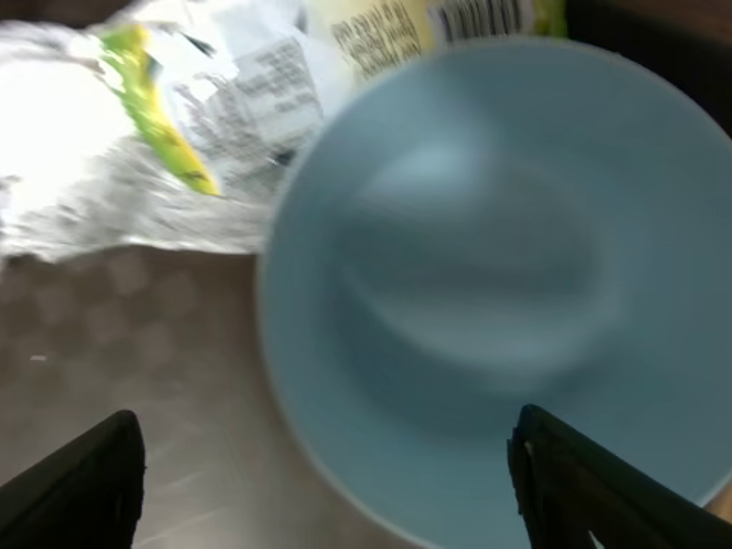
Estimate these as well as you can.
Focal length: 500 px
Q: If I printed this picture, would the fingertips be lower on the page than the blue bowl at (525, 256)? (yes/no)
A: yes
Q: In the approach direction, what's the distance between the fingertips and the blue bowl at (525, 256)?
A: approximately 7.6 centimeters
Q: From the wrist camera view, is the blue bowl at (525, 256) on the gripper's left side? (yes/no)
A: no
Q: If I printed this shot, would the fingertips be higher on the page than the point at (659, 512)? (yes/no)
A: yes
